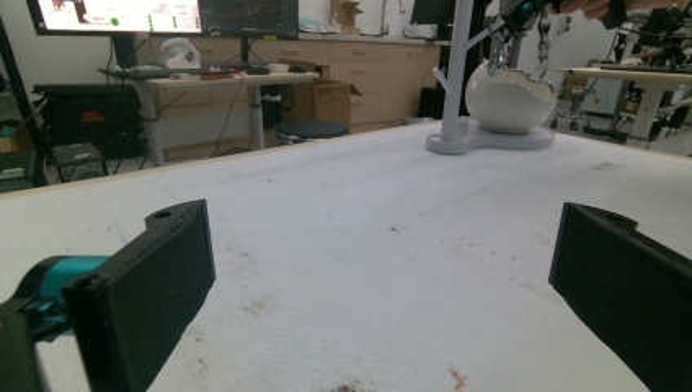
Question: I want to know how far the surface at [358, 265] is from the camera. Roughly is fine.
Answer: 0.24 meters.

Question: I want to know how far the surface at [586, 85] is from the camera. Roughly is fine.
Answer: 3.93 meters.

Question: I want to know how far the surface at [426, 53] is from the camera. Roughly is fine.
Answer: 3.28 meters.

